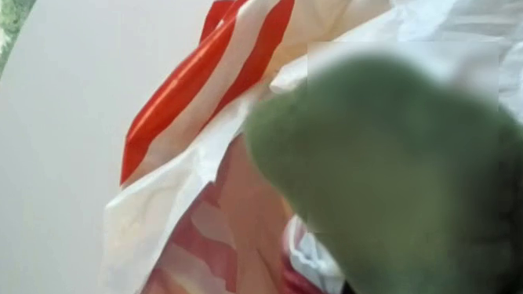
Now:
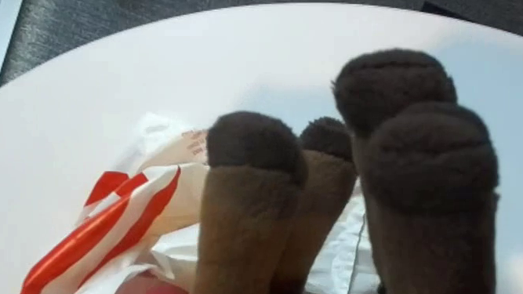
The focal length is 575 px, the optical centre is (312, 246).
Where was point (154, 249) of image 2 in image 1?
[272, 85]
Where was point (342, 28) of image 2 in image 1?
out of view
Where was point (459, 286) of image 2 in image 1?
moved
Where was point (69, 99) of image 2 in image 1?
out of view
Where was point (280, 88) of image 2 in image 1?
out of view
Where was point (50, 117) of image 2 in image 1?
out of view
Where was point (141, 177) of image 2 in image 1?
out of view
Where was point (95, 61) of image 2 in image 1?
out of view
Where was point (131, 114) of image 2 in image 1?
out of view
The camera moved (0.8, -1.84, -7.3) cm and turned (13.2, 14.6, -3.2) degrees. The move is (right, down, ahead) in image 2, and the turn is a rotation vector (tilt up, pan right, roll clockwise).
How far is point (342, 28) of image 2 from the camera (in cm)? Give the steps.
Match in image 1: out of view, so can't triangulate
Depth by eye ≈ 41.9 cm
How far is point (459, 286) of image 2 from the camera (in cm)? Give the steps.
Match in image 1: it moved, so can't triangulate
Depth by eye ≈ 12.5 cm
